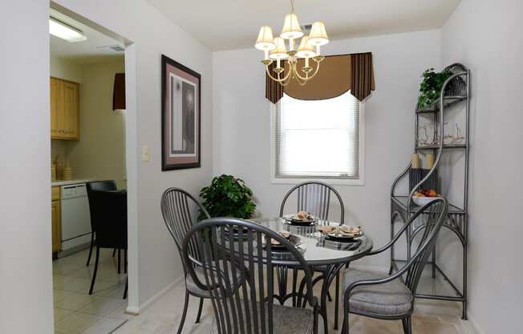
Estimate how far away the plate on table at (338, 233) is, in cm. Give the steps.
Opposite edges: (318, 229), (362, 235)
Physical size ≈ 27.4 cm
Size in pixels = √((362 - 318)² + (235 - 229)²) = 44 px
Focal length ≈ 320 px
Depth = focal length · physical size / size in pixels = 320 · 27.4 / 44 = 199.3 cm
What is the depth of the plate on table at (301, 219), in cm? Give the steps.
Opposite edges: (282, 217), (316, 219)
Physical size ≈ 24.6 cm
Size in pixels = √((316 - 282)² + (219 - 217)²) = 34 px
Depth = focal length · physical size / size in pixels = 320 · 24.6 / 34 = 231.5 cm
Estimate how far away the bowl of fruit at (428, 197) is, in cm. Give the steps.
Opposite edges: (413, 201), (436, 191)
Physical size ≈ 20.5 cm
Size in pixels = √((436 - 413)² + (201 - 191)²) = 25 px
Depth = focal length · physical size / size in pixels = 320 · 20.5 / 25 = 262.4 cm
